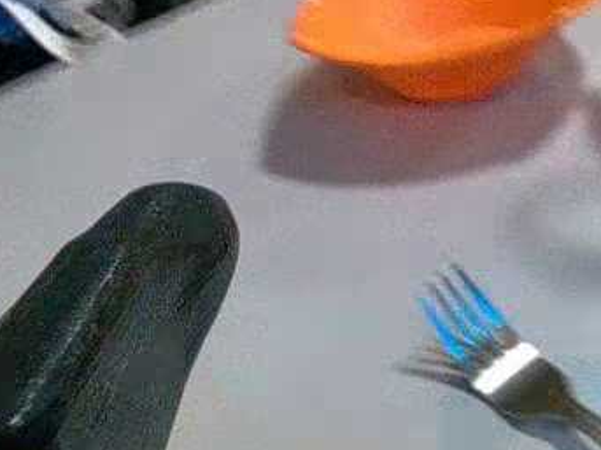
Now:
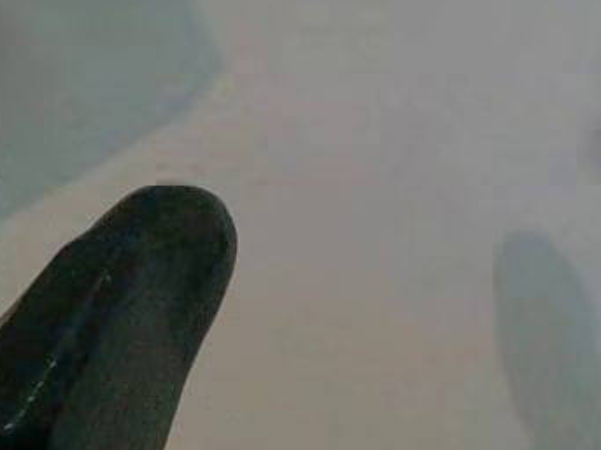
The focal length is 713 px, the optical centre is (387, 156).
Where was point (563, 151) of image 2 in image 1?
out of view
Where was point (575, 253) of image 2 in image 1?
out of view
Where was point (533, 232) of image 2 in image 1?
out of view
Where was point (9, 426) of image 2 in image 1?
on the gripper
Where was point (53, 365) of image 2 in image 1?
on the gripper
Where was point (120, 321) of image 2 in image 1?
on the gripper
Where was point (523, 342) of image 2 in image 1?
out of view
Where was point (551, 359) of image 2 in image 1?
out of view
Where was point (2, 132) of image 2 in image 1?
out of view
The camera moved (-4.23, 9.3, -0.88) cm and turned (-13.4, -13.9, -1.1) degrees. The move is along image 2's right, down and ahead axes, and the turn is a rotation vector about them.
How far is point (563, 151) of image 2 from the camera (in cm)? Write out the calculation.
Match in image 1: out of view, so can't triangulate
Depth by eye: about 21.9 cm
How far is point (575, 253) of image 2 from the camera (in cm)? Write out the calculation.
Match in image 1: out of view, so can't triangulate
Depth by eye: about 19.3 cm
